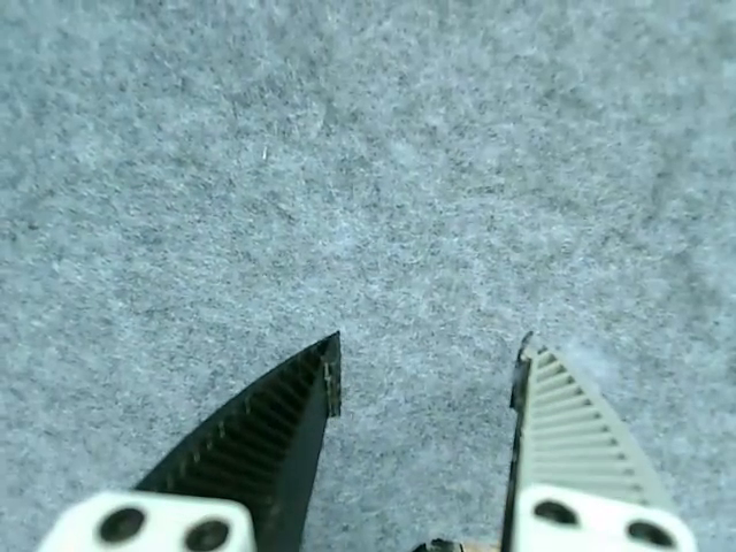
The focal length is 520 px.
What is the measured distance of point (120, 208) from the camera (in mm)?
139

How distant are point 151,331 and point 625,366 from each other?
13.9cm

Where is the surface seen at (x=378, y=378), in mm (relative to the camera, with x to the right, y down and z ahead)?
(3, 31, 156)

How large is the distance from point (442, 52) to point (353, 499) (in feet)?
0.452

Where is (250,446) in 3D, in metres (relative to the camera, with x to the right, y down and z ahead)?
(-0.021, 0.030, 0.092)

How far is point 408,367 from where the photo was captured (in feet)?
0.507

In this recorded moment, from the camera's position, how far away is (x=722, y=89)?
12.5cm

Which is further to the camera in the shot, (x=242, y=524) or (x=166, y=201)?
(x=166, y=201)

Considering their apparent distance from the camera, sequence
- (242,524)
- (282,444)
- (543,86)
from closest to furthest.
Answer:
(242,524)
(282,444)
(543,86)

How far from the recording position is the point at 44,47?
126 mm

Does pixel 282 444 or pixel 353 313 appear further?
pixel 353 313

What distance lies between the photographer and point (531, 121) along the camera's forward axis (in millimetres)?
129

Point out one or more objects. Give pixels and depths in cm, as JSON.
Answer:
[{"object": "grey carpet", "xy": [345, 138], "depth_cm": 13.1}]

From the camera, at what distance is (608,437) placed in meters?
0.091

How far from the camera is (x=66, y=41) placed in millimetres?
125

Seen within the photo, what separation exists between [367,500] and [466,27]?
144 mm

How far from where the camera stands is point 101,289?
14.8 cm

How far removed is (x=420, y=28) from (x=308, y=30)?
2.6 cm
